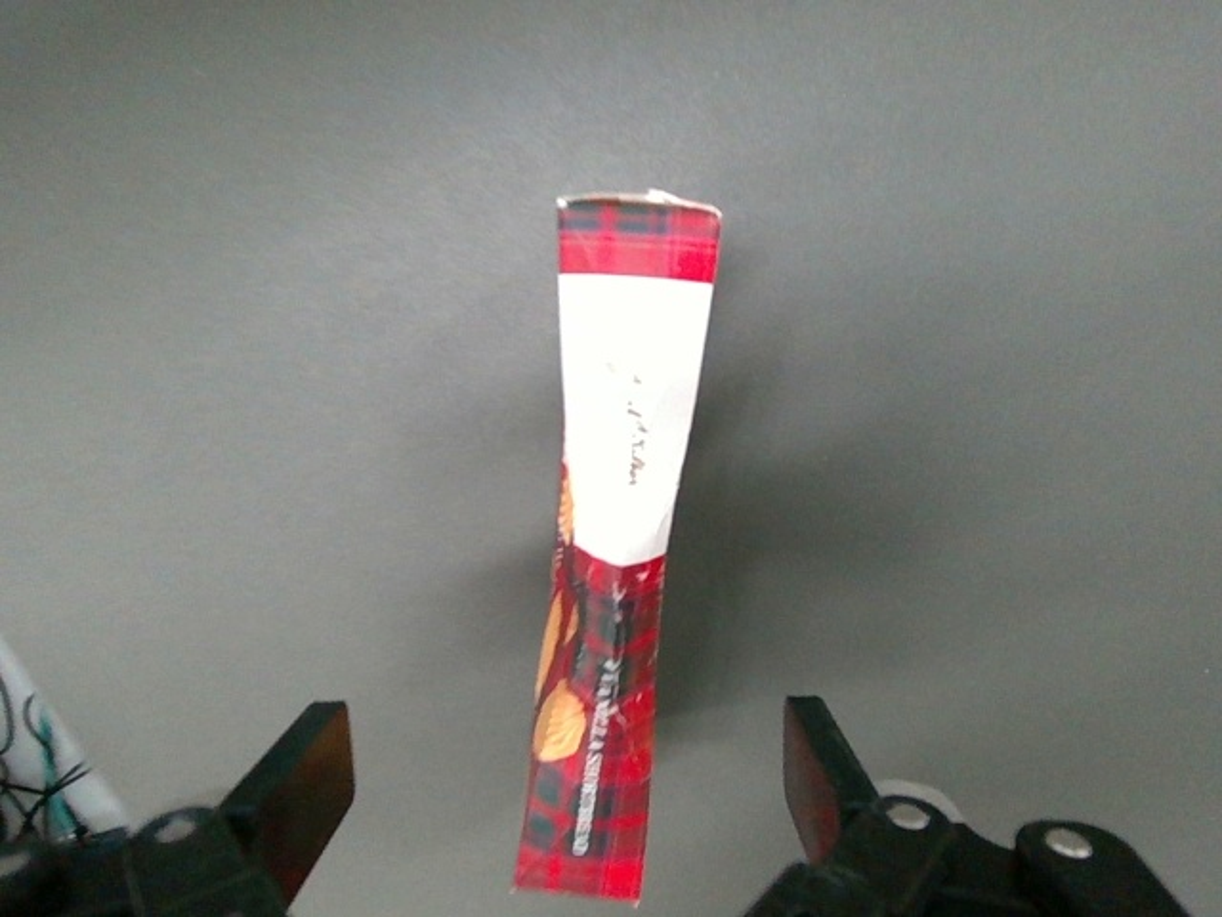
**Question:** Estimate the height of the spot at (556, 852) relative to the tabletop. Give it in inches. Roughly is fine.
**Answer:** Approx. 4 in

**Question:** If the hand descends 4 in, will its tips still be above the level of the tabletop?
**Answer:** Yes

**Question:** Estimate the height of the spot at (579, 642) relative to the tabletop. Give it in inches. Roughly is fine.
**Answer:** Approx. 4 in

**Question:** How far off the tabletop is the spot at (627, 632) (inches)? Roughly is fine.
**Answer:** Approx. 4 in

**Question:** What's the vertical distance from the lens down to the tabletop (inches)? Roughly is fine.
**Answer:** Approx. 12 in

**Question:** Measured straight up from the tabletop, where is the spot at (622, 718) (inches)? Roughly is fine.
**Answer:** Approx. 4 in

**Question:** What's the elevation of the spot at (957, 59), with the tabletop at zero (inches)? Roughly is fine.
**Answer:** Approx. 0 in

